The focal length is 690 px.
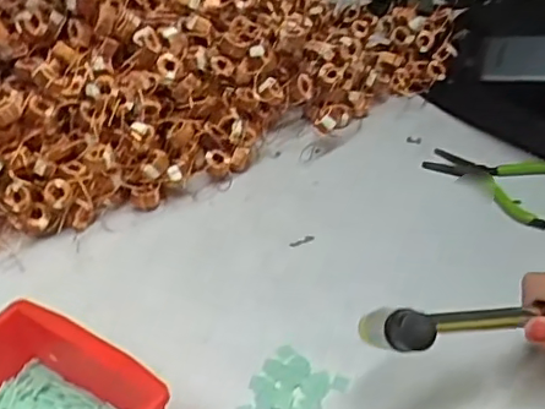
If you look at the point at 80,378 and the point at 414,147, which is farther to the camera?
the point at 414,147

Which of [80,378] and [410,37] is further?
[410,37]

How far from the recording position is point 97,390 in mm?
425

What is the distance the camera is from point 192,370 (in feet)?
1.511

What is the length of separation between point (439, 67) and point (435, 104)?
37 millimetres

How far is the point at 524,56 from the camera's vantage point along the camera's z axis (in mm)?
619

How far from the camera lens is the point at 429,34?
70.9 centimetres

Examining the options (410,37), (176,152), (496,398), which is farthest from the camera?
(410,37)

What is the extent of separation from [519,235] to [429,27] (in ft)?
0.892

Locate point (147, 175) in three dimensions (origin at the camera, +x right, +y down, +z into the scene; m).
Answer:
(-0.105, -0.024, 0.576)

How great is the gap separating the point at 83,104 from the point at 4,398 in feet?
0.762

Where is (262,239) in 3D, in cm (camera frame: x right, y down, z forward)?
(-0.8, 2.8, 55.3)

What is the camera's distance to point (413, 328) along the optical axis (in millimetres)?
366

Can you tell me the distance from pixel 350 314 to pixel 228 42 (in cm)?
27.4

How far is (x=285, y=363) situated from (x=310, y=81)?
277 millimetres

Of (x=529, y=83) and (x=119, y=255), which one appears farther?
(x=529, y=83)

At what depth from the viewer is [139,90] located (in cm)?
56.7

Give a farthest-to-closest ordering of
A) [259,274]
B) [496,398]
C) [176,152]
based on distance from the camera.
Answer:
[176,152]
[259,274]
[496,398]

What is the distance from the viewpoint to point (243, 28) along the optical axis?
0.627 m

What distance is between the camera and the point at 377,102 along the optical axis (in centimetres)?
67.6

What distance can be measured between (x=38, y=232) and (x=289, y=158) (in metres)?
0.228

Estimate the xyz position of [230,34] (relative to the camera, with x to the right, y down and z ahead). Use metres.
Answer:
(-0.038, -0.155, 0.624)

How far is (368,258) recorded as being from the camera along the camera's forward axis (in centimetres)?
54.9
